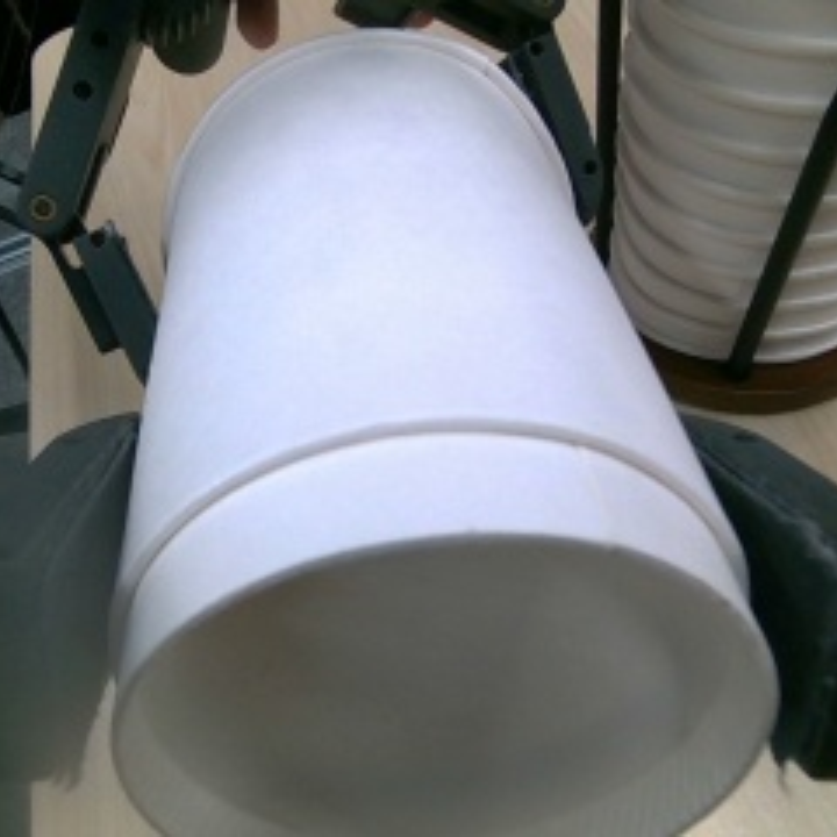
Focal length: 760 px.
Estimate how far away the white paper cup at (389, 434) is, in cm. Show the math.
True size ≈ 5.2 cm
Edge pixels: (144, 434), (681, 434)
Size in the image = 681 − 144 = 537 px
Distance from the camera = focal length × true size / size in the image = 760 × 5.2 / 537 = 7.4 cm
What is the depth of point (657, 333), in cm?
25.0
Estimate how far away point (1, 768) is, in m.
0.07
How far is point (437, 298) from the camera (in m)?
0.07
